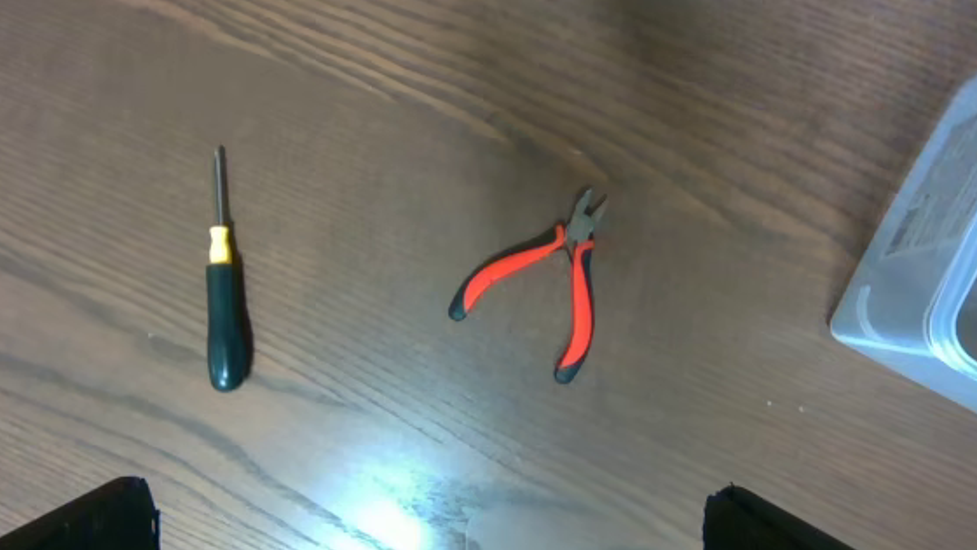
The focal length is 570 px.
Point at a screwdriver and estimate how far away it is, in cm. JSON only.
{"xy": [227, 350], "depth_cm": 33.5}
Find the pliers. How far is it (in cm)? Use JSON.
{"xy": [569, 236], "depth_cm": 32.9}
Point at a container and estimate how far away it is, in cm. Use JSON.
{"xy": [909, 315], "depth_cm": 24.7}
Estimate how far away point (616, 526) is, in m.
0.326
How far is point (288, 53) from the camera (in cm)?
35.5
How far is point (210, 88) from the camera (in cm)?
36.0
